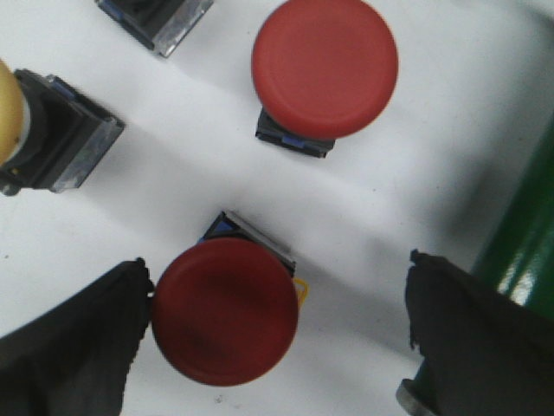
What's the z-distance of the point at (527, 62) from the camera? Answer in a sentence. Answer: The camera is 0.19 m from the point at (527, 62).
Need depth of the point at (180, 332) from the camera. Tell me briefly. Answer: Looks like 0.11 m.
Distance of the point at (64, 265) from camera < 0.1 m? Return a boolean. Answer: False
Estimate the distance that separates the point at (269, 191) and the point at (231, 235). Tell me briefly. Answer: About 0.03 m, straight-line.
